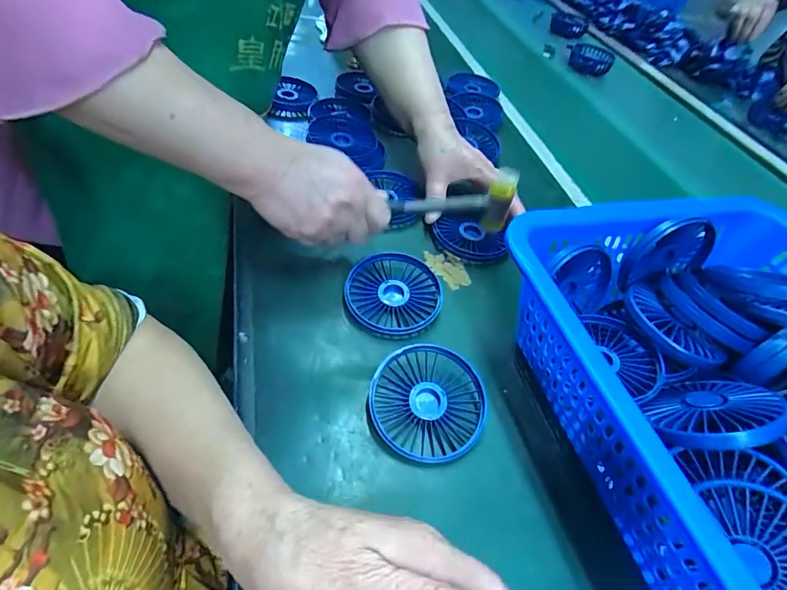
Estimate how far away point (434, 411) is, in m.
0.331
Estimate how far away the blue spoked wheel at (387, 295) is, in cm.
41.4
